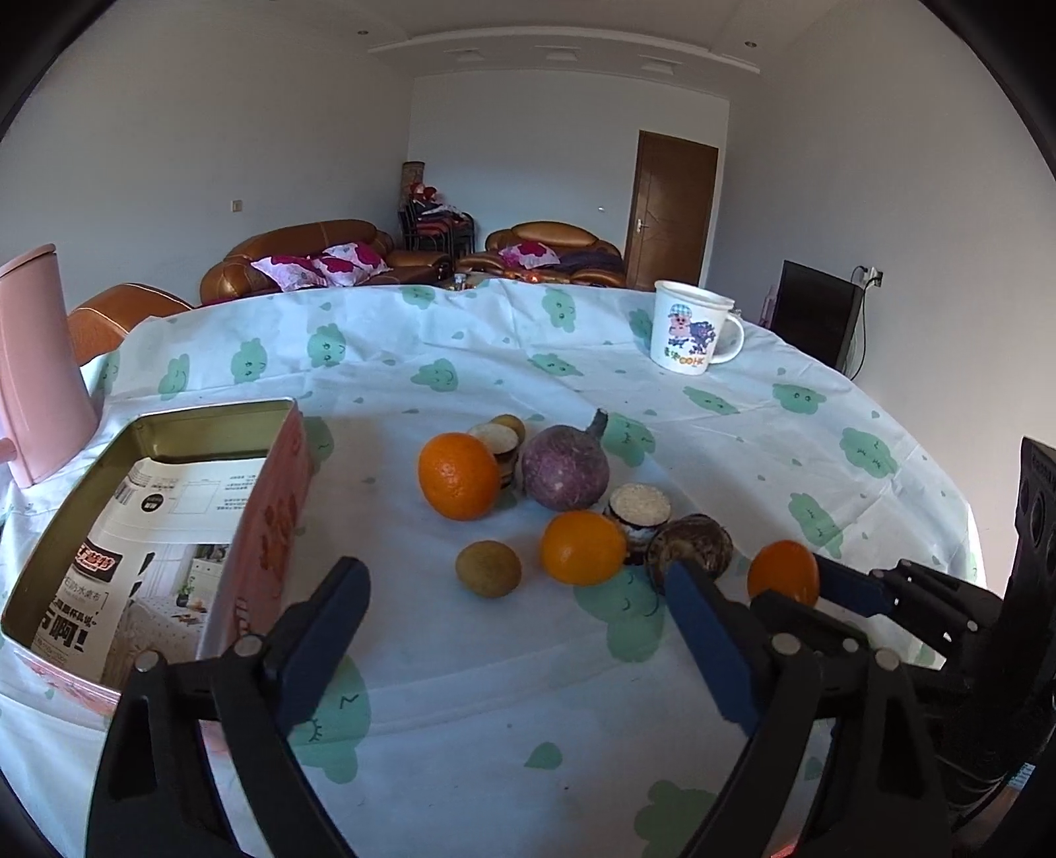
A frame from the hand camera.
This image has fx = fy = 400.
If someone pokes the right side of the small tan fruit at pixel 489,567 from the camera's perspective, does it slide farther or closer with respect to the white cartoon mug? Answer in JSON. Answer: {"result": "farther"}
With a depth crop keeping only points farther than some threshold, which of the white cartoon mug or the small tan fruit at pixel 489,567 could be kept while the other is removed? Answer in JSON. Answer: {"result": "the white cartoon mug"}
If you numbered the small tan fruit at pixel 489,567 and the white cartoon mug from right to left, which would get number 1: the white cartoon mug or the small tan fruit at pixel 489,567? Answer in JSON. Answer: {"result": "the white cartoon mug"}
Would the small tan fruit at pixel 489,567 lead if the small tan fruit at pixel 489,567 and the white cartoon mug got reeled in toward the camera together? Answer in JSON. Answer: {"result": "yes"}
